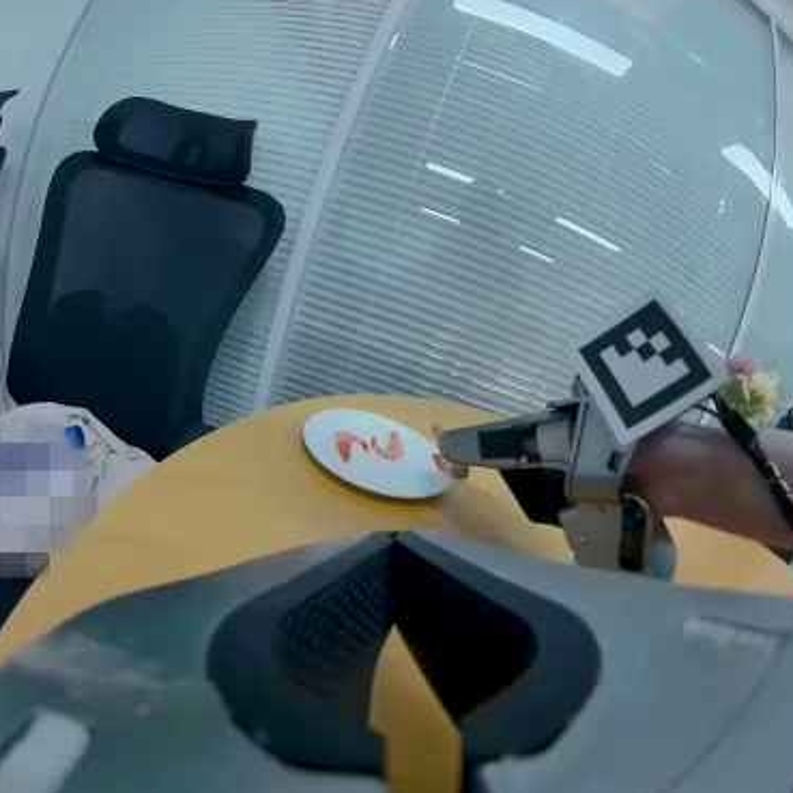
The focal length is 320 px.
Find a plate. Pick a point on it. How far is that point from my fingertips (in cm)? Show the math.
Where the fingertips would meet: at (402, 511), depth ≈ 11.0 cm
Plate: at (357, 463), depth ≈ 28.0 cm
Forward = object depth - fingertip depth = 28.0 - 11.0 = 17.0 cm
Right of the fingertips ≈ -2.8 cm
Down from the fingertips ≈ 3.6 cm
Straight-line distance = √(forward² + right² + down²) = √(17.0² + (-2.8)² + 3.6²) = 17.6 cm
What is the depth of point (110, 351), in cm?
51.0
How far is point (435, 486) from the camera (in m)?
0.280
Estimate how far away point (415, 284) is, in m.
0.660
